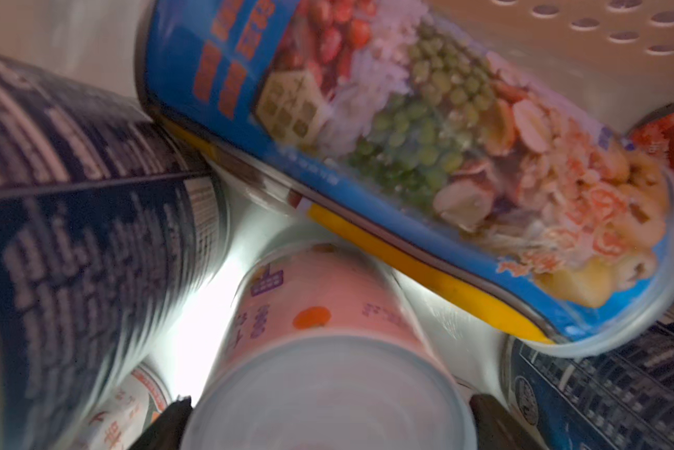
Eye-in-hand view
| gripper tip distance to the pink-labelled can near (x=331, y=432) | 1.8 centimetres |
